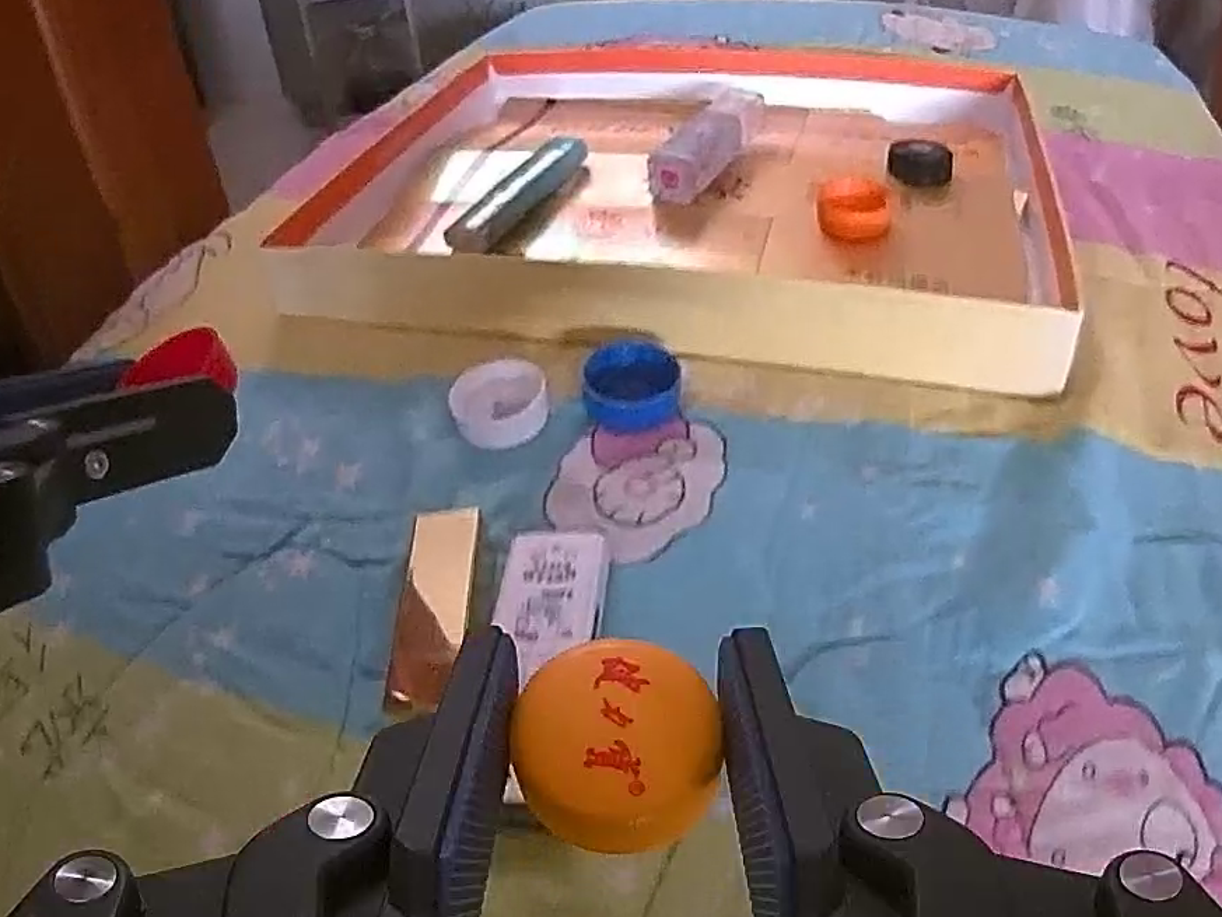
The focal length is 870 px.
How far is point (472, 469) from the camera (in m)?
0.254
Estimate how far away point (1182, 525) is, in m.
0.207
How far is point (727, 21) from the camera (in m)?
0.597
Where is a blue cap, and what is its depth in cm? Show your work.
Position in the image: (627, 375)
Endpoints: (583, 385), (679, 385)
Apparent span = 679 - 583 = 96 px
True span ≈ 3.0 cm
Distance from the camera = focal length × true span / apparent span = 870 × 3.0 / 96 = 27.2 cm
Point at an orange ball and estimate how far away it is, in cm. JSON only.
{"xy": [612, 742], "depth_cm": 10.7}
